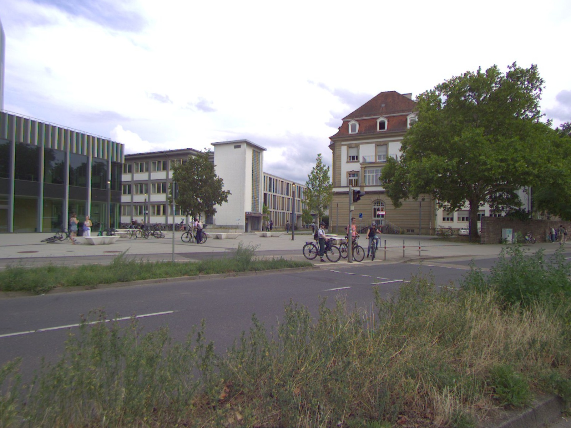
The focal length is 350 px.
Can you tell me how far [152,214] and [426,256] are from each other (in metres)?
43.3

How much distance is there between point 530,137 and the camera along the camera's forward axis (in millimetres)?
32510

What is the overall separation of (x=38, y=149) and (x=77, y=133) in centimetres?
448

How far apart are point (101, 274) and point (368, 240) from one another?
1226 cm

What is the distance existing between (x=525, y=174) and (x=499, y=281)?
94.6 feet

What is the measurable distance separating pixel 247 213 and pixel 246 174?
18.1ft

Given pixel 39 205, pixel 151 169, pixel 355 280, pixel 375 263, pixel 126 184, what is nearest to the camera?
pixel 355 280

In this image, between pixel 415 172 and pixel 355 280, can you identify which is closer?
pixel 355 280

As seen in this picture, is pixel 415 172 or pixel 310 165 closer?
pixel 415 172

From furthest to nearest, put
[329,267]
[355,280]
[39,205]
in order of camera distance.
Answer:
[39,205]
[329,267]
[355,280]

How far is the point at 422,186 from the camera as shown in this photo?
34887mm

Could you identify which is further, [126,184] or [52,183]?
[126,184]

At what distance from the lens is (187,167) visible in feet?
74.6

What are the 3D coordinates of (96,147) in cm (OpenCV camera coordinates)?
(-2066, -702, 3749)

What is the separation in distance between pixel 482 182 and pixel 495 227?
5.28 metres

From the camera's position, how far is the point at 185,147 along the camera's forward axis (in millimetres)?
49269

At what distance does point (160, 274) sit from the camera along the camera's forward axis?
382 inches

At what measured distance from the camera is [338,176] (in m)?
57.6

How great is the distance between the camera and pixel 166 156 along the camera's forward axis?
167ft

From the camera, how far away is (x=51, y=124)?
3278cm

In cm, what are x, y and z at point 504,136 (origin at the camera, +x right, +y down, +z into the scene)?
(2038, -692, 3384)

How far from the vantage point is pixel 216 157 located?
52.4 m

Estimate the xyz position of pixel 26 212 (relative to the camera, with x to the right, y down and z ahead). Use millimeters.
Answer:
(-49369, -256, 64681)
